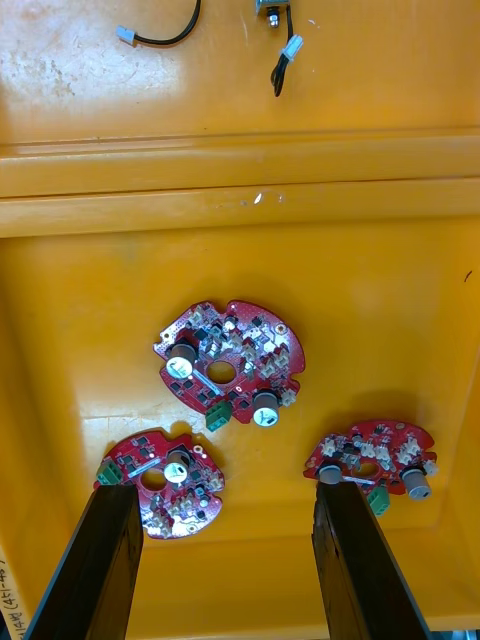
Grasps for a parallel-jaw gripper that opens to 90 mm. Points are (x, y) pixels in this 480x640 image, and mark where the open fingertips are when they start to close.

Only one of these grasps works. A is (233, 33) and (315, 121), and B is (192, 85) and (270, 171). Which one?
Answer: A

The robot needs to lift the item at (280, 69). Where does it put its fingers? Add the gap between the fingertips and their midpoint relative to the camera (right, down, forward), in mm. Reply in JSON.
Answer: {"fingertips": [[244, 64], [302, 89]], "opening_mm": 28, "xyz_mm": [20, -106, 176]}

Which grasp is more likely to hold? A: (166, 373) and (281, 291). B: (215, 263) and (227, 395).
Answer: A

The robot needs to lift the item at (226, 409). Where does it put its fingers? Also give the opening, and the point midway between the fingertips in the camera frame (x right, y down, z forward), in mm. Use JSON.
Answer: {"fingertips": [[156, 381], [256, 286]], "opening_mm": 90, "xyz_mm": [-16, 16, 243]}

